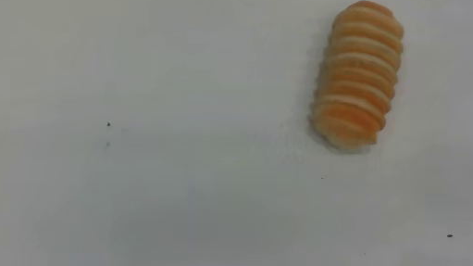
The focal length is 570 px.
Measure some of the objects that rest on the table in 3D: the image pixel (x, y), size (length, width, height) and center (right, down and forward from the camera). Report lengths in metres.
- orange ridged bread roll: [358, 77], [0.139, 0.061, 0.043], [0.103, -0.048, 0.507] m

